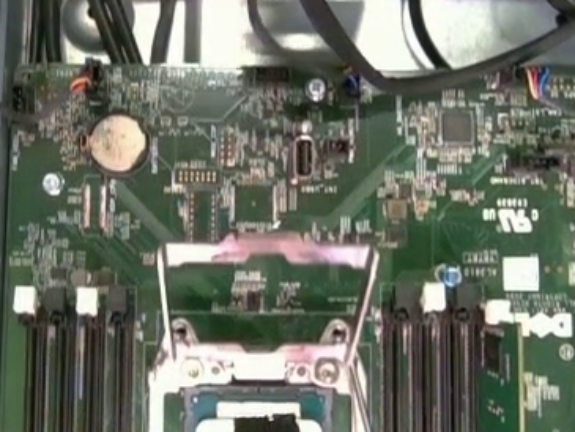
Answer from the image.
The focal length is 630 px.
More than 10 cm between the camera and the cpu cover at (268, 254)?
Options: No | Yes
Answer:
Yes
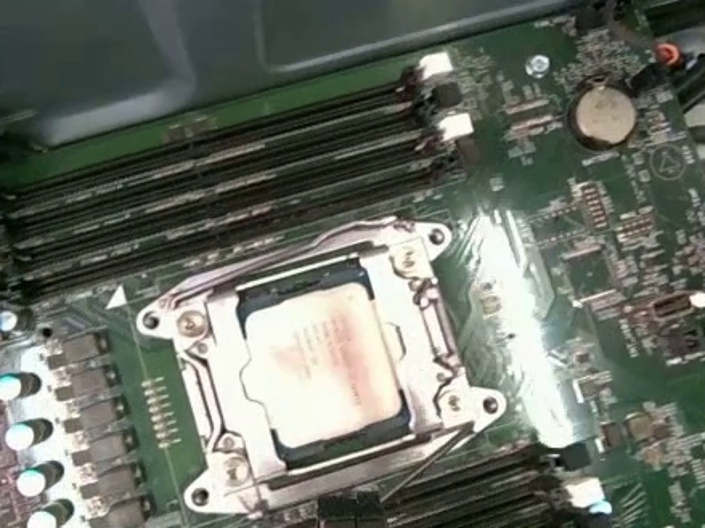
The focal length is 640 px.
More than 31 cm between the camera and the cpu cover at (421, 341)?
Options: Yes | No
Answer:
No
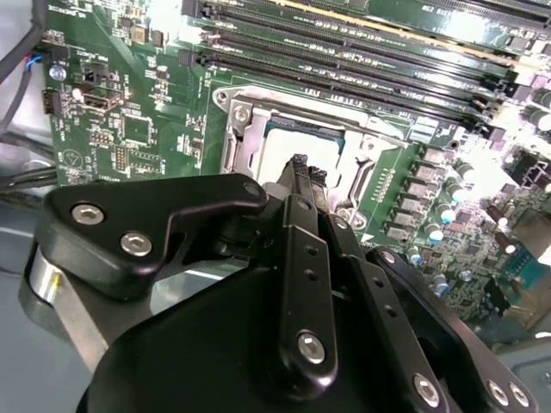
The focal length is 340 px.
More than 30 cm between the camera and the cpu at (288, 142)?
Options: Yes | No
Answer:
No
